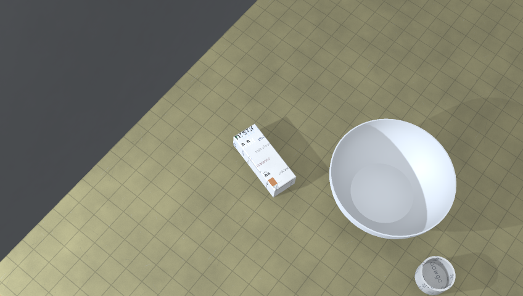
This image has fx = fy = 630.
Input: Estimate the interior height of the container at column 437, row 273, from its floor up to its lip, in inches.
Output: 0.9
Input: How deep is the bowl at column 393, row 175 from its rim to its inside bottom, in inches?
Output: 2.3
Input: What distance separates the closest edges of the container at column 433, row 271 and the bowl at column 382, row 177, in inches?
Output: 1.3
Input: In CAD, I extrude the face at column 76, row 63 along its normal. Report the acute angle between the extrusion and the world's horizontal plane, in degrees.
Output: 0
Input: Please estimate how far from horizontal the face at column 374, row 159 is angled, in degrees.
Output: 41
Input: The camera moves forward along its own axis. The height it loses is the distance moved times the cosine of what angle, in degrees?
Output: 25
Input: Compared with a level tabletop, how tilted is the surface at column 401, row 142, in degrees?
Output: 57
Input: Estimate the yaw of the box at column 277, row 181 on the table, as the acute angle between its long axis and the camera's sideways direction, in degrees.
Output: 54
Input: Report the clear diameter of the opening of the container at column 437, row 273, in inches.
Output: 1.5
